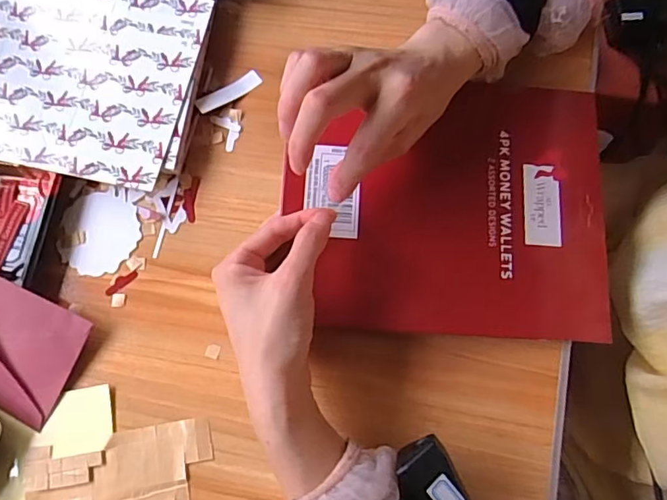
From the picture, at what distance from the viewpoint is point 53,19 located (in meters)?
0.459

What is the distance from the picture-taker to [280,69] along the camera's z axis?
44.9 cm

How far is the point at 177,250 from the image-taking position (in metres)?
0.420

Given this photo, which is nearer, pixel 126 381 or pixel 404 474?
pixel 404 474

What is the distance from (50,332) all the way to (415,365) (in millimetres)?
276

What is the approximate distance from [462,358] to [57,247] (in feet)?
1.082

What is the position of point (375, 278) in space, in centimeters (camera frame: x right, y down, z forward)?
(2.9, 2.0, 37.2)

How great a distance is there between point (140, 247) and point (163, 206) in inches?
1.49

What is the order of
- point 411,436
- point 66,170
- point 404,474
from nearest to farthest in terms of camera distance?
point 404,474
point 411,436
point 66,170

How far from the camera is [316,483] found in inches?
11.76

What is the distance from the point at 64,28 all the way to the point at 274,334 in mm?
343

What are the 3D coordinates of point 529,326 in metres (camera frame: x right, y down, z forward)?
(0.137, 0.053, 0.368)

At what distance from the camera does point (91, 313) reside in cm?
41.3

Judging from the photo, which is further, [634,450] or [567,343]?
[634,450]

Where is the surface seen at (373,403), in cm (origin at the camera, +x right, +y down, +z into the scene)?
(2.8, 10.9, 37.3)

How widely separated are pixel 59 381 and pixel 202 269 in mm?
135

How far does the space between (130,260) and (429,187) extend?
24.2 cm

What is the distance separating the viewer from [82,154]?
0.421m

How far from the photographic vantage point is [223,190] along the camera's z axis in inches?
16.83

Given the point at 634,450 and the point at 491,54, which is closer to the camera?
the point at 491,54

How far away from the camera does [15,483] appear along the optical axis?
15.16 inches

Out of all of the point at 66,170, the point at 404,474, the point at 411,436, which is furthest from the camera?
the point at 66,170

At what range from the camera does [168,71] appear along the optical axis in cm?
43.4
